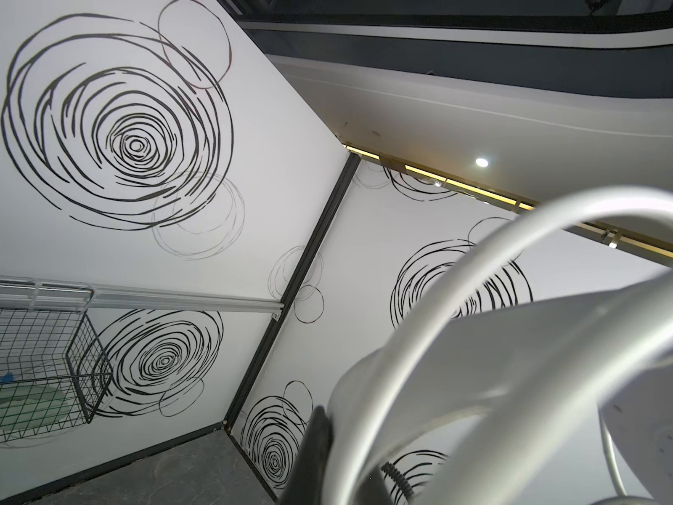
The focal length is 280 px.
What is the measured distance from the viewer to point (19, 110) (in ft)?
1.22

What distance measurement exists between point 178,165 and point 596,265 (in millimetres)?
855

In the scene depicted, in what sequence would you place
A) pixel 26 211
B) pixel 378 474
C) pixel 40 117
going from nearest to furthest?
pixel 378 474
pixel 40 117
pixel 26 211

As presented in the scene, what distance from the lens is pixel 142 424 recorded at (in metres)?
0.72

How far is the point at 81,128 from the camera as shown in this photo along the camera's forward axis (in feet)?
1.38

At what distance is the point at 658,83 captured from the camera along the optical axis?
1.58m

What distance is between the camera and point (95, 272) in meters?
0.51

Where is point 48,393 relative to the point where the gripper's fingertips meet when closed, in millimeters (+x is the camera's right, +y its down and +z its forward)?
(-407, 134, 300)

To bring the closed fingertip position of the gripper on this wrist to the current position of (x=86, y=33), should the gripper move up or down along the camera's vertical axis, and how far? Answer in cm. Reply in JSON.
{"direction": "up", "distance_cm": 33.0}

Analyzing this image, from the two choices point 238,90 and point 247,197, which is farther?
point 247,197

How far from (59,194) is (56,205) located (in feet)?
0.06

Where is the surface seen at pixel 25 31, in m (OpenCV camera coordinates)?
(-0.383, -0.254, 0.350)

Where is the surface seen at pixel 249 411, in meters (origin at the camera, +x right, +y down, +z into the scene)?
(-0.298, 0.508, 0.951)

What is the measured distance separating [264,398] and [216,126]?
78.2cm

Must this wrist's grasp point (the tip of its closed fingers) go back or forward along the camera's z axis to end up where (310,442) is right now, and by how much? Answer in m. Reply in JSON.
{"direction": "back", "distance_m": 0.017}

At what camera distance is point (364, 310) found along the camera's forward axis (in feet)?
2.67

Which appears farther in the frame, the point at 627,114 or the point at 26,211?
the point at 627,114

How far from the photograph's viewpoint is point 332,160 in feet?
2.79

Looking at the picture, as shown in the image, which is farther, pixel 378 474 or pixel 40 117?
pixel 40 117

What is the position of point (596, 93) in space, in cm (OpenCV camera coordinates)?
(161.9, -92.4, 177.0)

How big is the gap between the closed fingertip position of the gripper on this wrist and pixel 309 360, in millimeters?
828

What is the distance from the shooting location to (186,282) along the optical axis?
65.5 centimetres

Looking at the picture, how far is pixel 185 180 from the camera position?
1.838 ft

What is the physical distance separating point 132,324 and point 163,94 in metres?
0.44

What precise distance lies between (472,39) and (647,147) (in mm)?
1214

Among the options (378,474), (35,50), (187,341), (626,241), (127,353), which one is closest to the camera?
(378,474)

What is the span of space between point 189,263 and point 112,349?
0.742 feet
